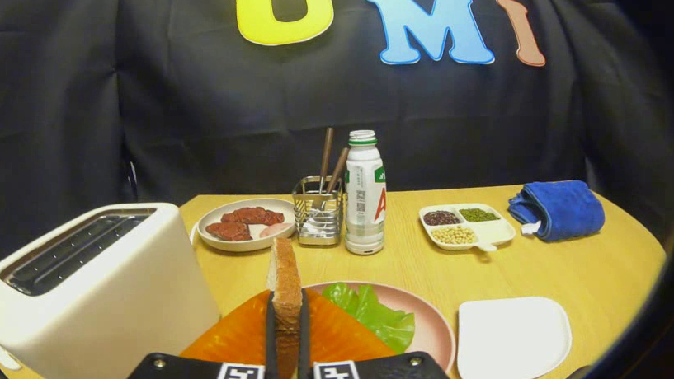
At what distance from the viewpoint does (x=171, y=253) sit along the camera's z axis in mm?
180

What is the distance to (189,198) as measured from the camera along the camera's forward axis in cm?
80.4

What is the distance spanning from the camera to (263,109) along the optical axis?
69.6 centimetres

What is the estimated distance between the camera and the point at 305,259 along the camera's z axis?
40.6cm

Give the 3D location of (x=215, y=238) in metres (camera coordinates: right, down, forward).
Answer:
(-0.221, 0.106, 0.457)

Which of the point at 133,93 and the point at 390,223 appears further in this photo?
the point at 133,93

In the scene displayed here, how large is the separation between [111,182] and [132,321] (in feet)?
2.87

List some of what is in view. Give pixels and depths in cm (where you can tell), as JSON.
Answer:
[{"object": "leafy greens", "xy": [377, 314], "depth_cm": 23.5}, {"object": "white tray", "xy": [511, 339]}, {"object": "toaster", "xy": [92, 299], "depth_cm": 8.7}, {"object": "bread slice", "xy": [286, 291]}, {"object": "pink plate", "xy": [435, 332], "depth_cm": 21.5}]

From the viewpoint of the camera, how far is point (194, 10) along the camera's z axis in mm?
589

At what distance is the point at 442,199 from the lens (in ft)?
1.96

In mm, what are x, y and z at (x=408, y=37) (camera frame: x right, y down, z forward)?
(223, -481, 628)

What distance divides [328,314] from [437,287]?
0.26 m

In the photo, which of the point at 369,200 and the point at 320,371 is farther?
the point at 369,200

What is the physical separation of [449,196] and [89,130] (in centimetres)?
108.0

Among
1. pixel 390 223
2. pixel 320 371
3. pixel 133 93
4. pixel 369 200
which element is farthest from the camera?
pixel 133 93

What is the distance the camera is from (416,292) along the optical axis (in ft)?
1.02

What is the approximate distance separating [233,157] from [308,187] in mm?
352

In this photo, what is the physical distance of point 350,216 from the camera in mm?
403
